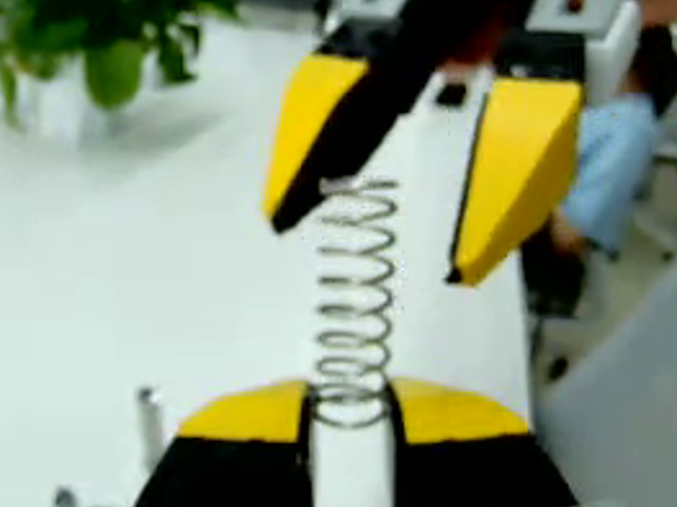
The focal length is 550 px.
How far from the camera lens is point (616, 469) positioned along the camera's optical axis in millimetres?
275

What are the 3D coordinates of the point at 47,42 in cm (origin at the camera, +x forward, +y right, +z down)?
(53.7, -34.2, -22.8)

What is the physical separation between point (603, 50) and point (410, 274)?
1.262 feet

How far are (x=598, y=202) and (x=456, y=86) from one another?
470 mm

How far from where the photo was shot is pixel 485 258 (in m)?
0.10

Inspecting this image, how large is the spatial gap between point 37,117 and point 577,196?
89.5 centimetres

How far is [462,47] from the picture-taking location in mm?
173

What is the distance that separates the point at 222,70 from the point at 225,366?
902 mm

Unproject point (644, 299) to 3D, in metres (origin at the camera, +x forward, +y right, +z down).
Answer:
(0.313, 0.194, 0.039)

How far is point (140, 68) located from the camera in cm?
60.8

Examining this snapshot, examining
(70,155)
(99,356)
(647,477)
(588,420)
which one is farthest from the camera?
(70,155)

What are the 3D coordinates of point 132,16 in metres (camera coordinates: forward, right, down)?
(0.565, -0.245, -0.267)

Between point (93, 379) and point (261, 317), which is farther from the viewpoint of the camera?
point (261, 317)

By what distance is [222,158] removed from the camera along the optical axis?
2.240ft

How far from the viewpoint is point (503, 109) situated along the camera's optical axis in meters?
0.11

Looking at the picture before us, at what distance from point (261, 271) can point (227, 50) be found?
40.76 inches

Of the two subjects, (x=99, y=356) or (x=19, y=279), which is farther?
(x=19, y=279)

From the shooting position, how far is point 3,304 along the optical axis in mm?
361

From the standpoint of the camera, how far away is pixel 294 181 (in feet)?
0.41

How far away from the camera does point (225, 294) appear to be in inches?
17.09

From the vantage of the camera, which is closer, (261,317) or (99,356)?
(99,356)

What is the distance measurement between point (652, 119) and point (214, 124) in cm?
83.1

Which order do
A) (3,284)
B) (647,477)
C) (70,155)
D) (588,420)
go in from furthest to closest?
(70,155) → (3,284) → (588,420) → (647,477)
